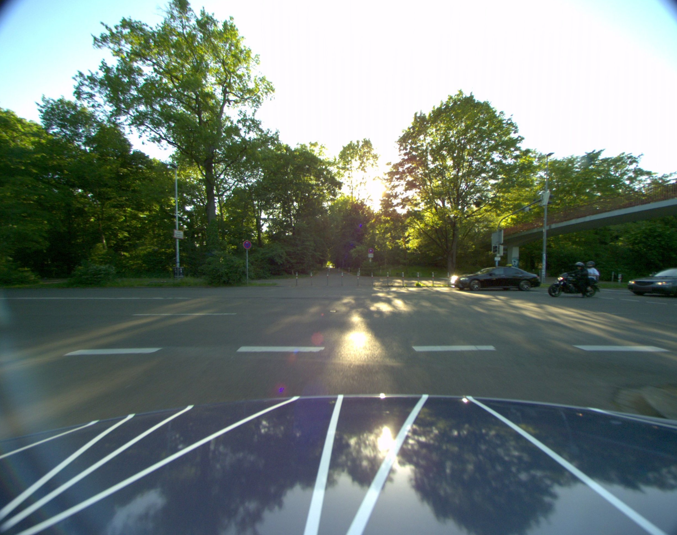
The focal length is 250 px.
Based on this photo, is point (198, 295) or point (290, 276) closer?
point (198, 295)

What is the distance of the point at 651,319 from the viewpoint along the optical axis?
278 inches

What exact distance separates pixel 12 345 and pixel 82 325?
1.60m

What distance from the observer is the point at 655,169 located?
48668 millimetres

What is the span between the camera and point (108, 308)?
28.9 feet

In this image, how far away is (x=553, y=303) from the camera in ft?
31.9

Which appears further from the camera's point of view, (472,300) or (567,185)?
(567,185)

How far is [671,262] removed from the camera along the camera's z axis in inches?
839

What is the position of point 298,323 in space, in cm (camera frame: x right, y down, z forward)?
(-110, 153, 687)

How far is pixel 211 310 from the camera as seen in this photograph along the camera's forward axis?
8.61 meters

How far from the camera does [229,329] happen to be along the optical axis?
628 cm

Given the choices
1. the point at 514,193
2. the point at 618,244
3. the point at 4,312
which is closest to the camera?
the point at 4,312

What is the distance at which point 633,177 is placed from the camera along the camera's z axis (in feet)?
149

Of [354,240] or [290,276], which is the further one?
[354,240]

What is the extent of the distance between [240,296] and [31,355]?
7.67 metres

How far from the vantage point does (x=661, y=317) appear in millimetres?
7342

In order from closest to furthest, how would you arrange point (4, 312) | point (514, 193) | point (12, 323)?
point (12, 323) → point (4, 312) → point (514, 193)

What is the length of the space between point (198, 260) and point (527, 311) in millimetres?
26375

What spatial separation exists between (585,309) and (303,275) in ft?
77.1

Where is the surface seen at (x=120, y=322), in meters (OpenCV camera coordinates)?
(-6.06, 1.54, 6.99)

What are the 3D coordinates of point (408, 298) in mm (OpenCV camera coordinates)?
(2999, 1331, 10774)

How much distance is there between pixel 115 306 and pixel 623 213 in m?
32.2

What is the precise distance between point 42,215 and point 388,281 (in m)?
26.6
